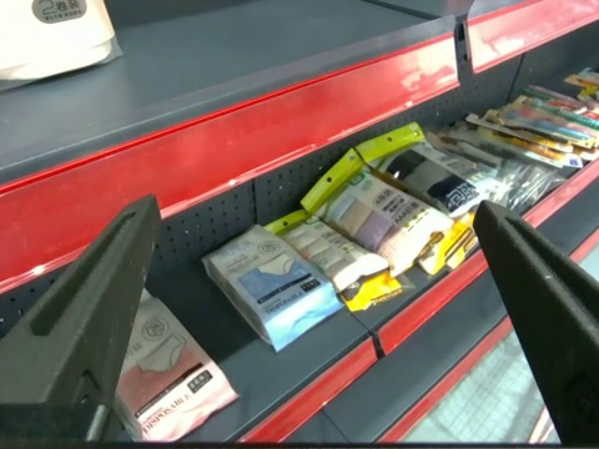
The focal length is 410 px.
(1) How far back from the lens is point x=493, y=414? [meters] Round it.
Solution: about 1.04 m
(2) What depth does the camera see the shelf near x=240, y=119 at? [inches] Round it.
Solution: about 9 in
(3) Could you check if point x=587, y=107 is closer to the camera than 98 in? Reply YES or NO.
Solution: YES
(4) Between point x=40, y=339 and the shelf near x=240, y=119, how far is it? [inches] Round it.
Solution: about 7 in
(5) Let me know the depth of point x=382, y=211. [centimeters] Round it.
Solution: about 70 cm
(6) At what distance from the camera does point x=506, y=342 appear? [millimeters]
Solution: about 1177 mm
